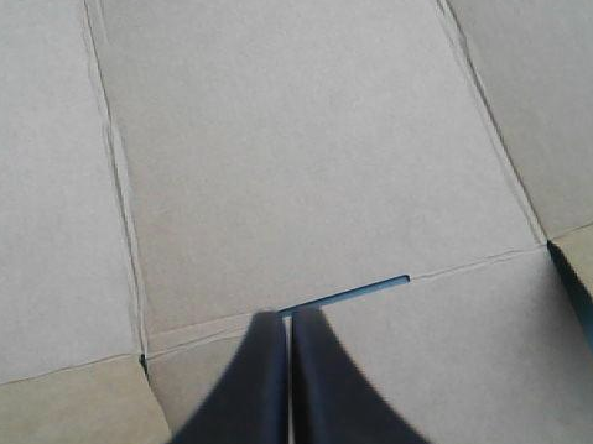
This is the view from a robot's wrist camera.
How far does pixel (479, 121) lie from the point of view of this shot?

About 27.7 centimetres

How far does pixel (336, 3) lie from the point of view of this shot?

About 29.9 centimetres

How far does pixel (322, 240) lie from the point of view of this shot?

About 26.7 centimetres

